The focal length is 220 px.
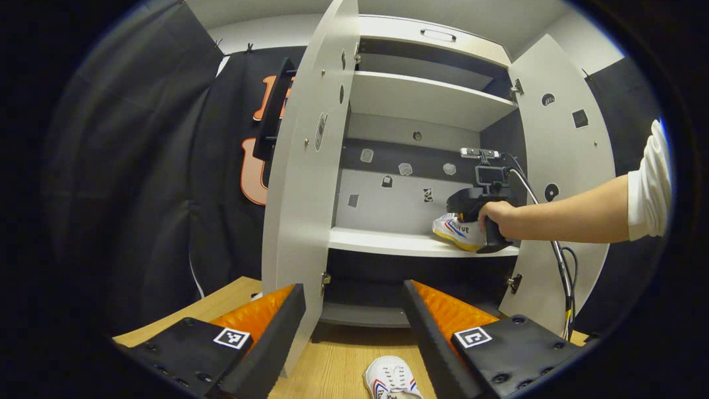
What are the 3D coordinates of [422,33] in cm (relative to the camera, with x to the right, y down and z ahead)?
(21.2, -56.5, 42.2)

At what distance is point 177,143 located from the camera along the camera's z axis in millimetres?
631

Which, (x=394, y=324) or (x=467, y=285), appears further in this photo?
(x=467, y=285)

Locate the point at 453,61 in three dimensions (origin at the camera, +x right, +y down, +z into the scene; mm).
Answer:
(311, -476, 466)

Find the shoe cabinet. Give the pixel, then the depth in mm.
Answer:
(427, 103), 529 mm

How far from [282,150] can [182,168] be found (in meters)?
0.830

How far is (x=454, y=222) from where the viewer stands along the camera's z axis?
424 millimetres

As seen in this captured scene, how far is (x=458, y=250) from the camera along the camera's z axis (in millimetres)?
390

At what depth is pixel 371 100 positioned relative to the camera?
0.562 meters

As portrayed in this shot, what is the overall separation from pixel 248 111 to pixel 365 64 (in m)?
0.587

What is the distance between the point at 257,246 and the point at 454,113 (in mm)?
949

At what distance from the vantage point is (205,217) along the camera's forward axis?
0.738 metres

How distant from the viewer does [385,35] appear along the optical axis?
42.8 centimetres

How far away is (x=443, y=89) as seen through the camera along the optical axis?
0.438 meters

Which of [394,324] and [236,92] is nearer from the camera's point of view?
[394,324]

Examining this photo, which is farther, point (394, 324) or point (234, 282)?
point (234, 282)

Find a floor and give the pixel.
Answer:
[333,380]

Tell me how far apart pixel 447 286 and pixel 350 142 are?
1.964 feet

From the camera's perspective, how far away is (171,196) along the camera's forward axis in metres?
0.613
